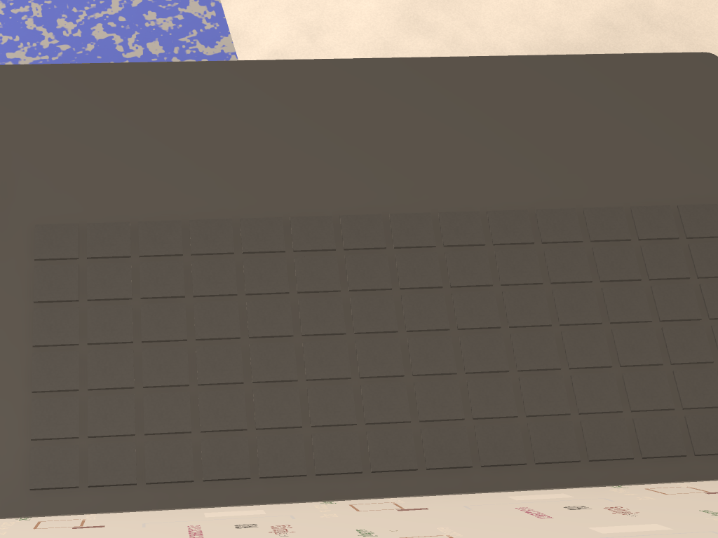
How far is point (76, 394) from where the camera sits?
1.807ft

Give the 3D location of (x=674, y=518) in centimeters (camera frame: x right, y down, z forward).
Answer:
(8.6, 6.8, 43.4)

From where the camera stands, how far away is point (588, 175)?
630mm

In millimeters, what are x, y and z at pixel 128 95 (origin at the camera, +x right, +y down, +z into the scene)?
(-92, -69, 635)

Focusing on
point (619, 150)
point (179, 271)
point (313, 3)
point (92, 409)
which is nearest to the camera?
point (92, 409)

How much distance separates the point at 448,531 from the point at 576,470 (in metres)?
0.135

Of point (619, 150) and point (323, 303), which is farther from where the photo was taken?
point (619, 150)

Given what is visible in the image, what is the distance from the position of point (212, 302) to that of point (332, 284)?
45mm

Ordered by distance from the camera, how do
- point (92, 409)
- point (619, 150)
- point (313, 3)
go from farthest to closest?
point (313, 3)
point (619, 150)
point (92, 409)

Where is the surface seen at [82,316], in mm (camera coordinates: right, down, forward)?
(-99, 17, 570)

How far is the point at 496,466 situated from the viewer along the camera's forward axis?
1.796 ft

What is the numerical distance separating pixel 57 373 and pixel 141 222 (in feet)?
0.238

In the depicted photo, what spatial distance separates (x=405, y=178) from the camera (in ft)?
2.038

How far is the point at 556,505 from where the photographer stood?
0.481 meters

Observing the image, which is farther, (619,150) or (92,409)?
(619,150)

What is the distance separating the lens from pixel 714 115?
2.149ft

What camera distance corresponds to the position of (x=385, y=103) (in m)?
0.644

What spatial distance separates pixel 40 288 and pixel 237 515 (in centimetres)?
13.3

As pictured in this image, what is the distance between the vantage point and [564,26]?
2.288 ft

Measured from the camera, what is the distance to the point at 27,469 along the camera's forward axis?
532mm

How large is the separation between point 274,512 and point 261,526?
0.040 metres

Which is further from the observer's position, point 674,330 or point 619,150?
point 619,150

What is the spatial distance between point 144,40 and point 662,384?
26.1cm
